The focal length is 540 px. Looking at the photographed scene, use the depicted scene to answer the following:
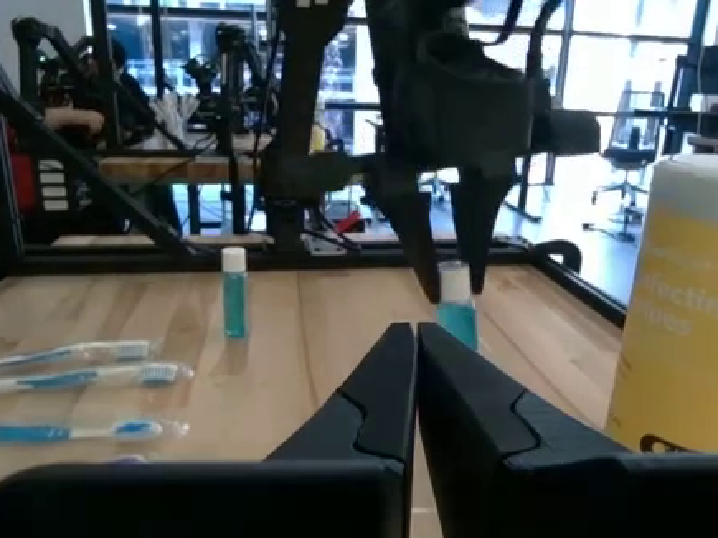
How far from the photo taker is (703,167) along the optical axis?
0.29 metres

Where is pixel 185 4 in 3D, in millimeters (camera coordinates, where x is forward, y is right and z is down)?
(3982, -1283, -1962)

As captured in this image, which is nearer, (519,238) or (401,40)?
(401,40)

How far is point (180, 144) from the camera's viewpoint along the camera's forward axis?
5.952 feet

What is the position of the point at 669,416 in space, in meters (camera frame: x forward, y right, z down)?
(0.325, 0.190, 0.090)

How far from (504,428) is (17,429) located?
0.43 m

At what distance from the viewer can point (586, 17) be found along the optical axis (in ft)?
15.24

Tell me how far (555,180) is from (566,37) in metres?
1.26

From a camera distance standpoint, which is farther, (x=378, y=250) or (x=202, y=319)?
(x=378, y=250)

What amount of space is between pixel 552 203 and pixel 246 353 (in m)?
4.54

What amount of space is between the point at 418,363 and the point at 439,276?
0.24 m

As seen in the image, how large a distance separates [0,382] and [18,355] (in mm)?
53

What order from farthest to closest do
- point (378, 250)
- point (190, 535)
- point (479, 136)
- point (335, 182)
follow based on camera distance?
1. point (378, 250)
2. point (335, 182)
3. point (479, 136)
4. point (190, 535)

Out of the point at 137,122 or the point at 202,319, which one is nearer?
the point at 202,319

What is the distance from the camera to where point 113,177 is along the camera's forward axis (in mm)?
1629

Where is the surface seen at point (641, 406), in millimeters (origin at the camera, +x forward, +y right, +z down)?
(341, 181, 88)

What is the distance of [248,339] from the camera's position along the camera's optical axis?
0.55 metres

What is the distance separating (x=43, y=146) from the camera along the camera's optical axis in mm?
663

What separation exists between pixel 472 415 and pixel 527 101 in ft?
0.74

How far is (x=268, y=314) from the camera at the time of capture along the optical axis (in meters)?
0.61

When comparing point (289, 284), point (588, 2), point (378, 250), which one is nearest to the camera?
point (289, 284)

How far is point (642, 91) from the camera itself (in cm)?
441.3

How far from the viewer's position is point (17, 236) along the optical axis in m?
0.69
